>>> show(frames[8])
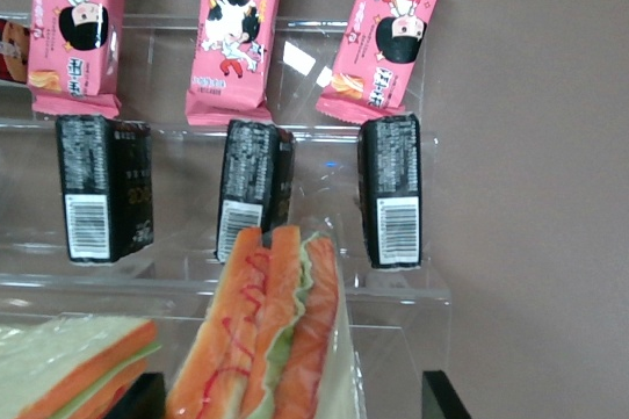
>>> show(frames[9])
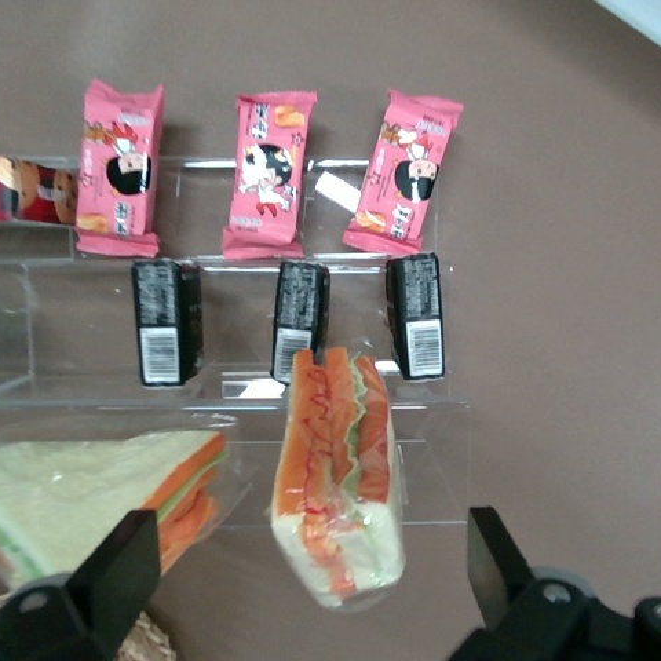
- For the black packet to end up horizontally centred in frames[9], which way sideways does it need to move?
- right
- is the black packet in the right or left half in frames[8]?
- left
